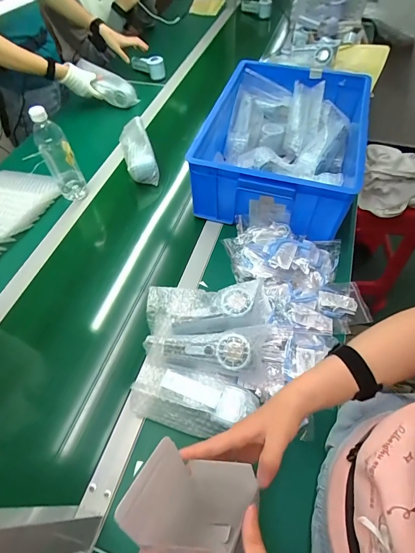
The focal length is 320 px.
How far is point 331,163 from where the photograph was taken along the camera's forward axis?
0.800m

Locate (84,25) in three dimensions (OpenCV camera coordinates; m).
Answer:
(-0.424, -0.865, 1.115)

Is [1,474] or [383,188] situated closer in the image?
[1,474]

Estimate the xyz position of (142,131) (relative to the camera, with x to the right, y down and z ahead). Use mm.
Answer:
(-173, -386, 865)

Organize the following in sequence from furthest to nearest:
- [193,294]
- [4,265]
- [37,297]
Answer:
1. [37,297]
2. [4,265]
3. [193,294]

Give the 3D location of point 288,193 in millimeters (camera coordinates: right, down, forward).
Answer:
(157, -162, 628)

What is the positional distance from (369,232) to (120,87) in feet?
3.086

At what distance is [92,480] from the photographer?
48.3 centimetres

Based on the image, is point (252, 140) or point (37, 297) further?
point (37, 297)

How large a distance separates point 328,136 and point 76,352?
99.1cm

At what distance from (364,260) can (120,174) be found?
4.336 ft

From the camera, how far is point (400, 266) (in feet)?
4.045

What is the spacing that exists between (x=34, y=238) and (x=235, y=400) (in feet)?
2.102

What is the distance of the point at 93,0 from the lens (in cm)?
121.7

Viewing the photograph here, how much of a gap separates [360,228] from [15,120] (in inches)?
47.46

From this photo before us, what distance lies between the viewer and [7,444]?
73.9 centimetres

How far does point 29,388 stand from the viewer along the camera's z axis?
81.4 cm

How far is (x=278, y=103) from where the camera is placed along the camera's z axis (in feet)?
2.899

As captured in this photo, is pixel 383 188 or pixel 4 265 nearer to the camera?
pixel 4 265

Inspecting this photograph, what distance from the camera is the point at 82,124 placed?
1.098 m

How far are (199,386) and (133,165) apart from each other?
55.5 cm

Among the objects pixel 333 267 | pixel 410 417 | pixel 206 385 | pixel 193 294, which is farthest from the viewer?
pixel 333 267

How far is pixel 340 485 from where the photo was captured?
366 mm
